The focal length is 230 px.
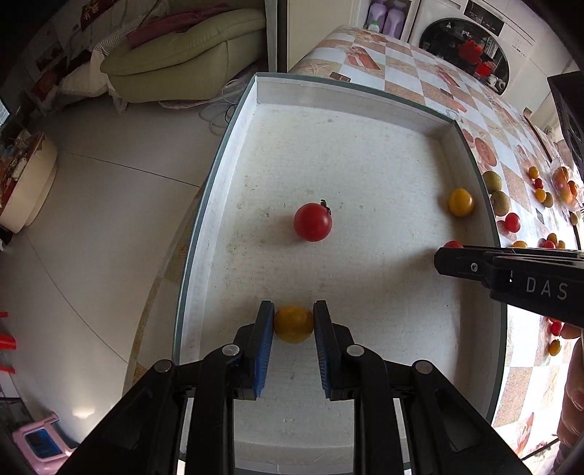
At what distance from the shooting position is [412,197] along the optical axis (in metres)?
0.161

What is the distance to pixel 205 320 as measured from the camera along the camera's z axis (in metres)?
0.126

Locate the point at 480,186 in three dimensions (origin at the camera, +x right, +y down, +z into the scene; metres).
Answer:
(0.163, -0.055, 0.142)

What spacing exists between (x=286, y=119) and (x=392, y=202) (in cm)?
11.8

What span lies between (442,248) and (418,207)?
0.044 m

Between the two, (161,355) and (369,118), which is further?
(369,118)

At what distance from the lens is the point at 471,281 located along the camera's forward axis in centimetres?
14.1

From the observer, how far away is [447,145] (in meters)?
0.186

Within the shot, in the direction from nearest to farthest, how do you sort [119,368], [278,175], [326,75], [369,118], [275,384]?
[275,384] → [278,175] → [369,118] → [326,75] → [119,368]

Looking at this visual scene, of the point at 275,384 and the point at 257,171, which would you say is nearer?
the point at 275,384

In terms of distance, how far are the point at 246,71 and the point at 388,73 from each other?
110.8 cm

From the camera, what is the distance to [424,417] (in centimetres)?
4.3

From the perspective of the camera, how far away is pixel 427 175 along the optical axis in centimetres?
17.1

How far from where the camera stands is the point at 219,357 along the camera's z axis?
0.069 metres

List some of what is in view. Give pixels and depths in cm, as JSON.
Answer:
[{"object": "yellow fruit", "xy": [294, 325], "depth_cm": 10.9}, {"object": "yellow tomato", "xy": [460, 202], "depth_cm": 14.7}, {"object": "red tomato", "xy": [312, 222], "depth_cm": 12.7}]

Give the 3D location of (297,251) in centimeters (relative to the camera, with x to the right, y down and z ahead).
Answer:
(0.2, 0.1, 14.1)

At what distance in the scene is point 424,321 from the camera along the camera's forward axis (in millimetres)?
130

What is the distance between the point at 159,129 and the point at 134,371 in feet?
4.163
